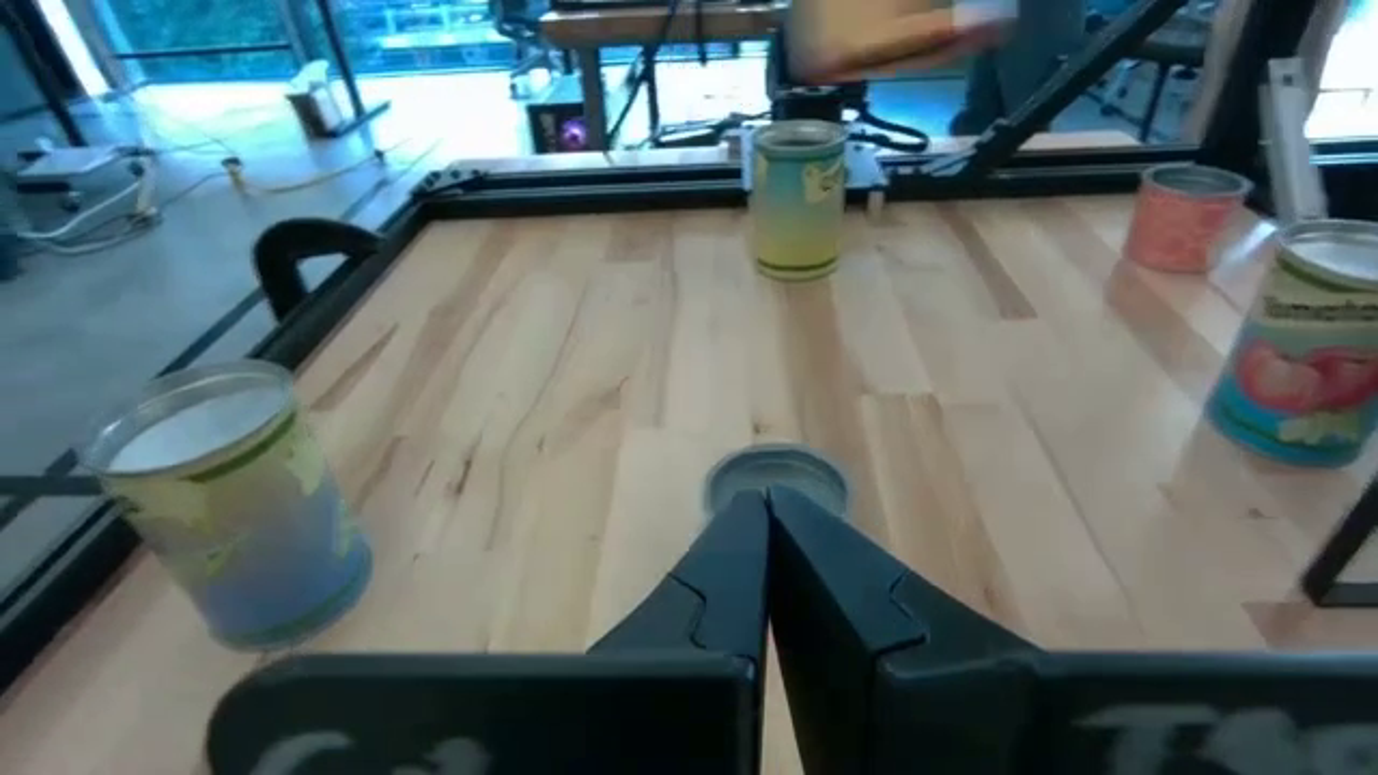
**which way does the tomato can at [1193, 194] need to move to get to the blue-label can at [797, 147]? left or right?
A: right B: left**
B

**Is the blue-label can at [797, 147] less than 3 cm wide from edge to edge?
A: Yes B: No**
B

